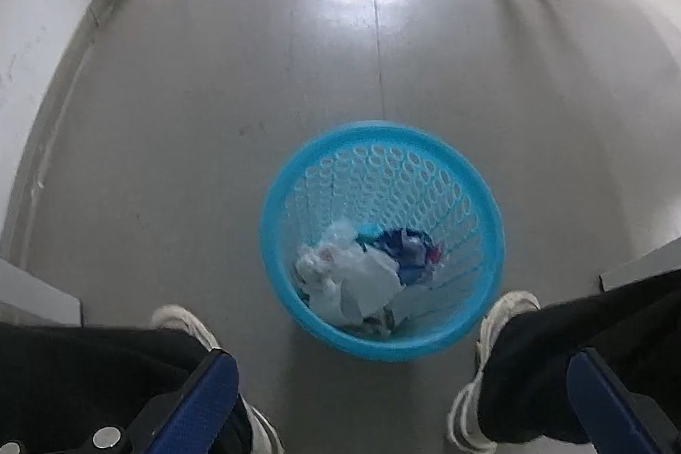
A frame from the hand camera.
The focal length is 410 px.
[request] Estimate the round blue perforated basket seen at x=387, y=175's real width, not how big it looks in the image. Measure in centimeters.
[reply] Close to 27.0 centimeters.
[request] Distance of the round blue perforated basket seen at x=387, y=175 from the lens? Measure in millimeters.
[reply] Roughly 547 millimeters from the viewpoint.
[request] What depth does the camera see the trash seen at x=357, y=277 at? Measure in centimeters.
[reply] Close to 56.4 centimeters.
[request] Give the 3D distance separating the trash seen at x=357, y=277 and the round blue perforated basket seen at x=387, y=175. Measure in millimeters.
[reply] roughly 147 millimeters
